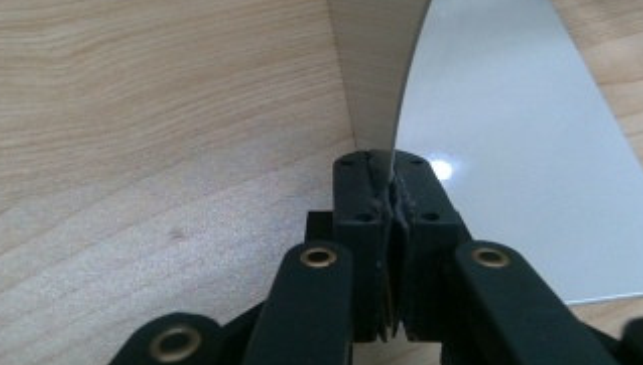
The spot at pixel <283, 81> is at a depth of 5.3 inches.
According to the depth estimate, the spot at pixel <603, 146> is 5.2 inches from the camera.
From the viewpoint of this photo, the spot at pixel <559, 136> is 5.2 inches away.
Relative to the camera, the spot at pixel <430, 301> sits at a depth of 3.0 inches.
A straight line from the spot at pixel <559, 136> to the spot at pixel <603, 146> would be 0.6 inches long.
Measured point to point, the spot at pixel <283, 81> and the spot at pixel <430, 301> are 3.3 inches apart.
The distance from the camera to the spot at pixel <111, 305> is 3.9 inches.
